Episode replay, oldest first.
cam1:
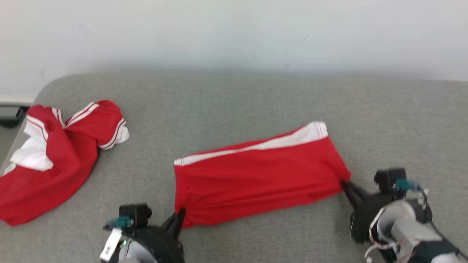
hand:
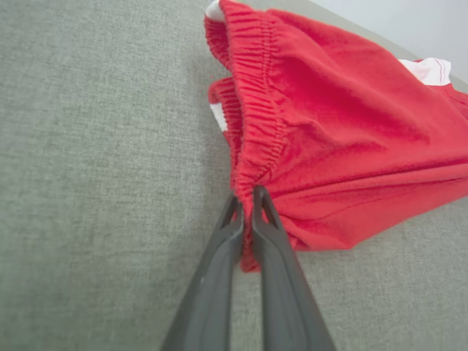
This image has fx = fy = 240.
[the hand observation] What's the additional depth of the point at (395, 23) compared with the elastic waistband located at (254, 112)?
about 40.0 centimetres

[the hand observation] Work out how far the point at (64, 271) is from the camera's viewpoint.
about 8.2 centimetres

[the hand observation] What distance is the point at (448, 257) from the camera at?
about 15.4 centimetres

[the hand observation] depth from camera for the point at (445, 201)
about 16.3 centimetres

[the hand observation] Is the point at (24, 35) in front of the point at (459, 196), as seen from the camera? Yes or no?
yes

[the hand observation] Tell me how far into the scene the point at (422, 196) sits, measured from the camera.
about 15.3 centimetres

